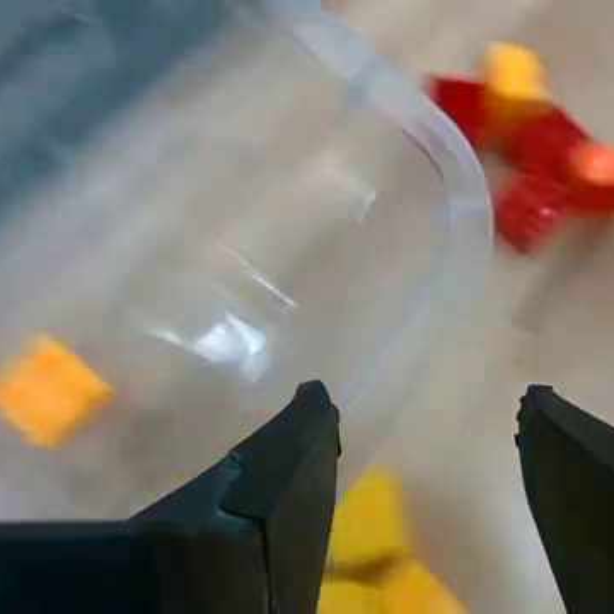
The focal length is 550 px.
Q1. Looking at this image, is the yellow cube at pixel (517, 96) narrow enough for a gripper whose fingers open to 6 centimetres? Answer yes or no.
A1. yes

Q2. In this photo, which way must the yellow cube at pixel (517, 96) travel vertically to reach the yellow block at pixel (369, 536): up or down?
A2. down

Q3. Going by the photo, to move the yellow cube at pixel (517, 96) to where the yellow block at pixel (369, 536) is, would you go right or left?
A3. left

